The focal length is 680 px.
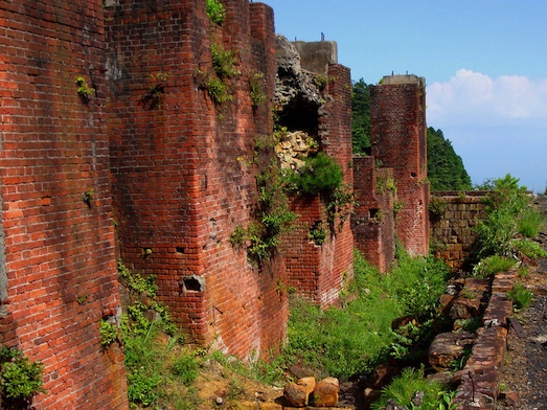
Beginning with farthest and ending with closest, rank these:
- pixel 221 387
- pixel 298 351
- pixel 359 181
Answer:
pixel 359 181 > pixel 298 351 > pixel 221 387

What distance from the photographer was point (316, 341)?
35.7 feet

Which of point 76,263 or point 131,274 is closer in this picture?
point 76,263

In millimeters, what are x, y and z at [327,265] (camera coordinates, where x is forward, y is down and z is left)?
(12464, 1104, -996)

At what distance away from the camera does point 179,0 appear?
776 cm

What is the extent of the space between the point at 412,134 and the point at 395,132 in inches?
18.2

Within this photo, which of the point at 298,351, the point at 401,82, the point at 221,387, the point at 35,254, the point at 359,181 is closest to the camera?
the point at 35,254

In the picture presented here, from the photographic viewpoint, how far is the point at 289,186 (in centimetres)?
1160

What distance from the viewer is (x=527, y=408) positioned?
5130 millimetres

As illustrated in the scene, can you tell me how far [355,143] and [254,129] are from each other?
64.5ft

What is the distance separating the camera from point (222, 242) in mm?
8488

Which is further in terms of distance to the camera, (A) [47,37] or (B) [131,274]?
(B) [131,274]

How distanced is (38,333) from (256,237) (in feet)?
14.3

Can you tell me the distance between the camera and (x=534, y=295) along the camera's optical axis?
833 centimetres

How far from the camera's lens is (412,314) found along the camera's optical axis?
10.6 m

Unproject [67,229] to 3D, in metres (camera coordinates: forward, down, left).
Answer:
(5.47, 0.19, 1.58)

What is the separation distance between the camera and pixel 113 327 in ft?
19.6

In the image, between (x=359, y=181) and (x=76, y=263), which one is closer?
(x=76, y=263)

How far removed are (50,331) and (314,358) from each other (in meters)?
5.87

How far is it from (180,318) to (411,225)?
36.5 ft

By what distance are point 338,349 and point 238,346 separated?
7.97 ft

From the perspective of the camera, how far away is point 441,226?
19.4 m

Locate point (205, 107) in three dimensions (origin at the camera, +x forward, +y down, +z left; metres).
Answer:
(8.04, -1.13, 0.78)
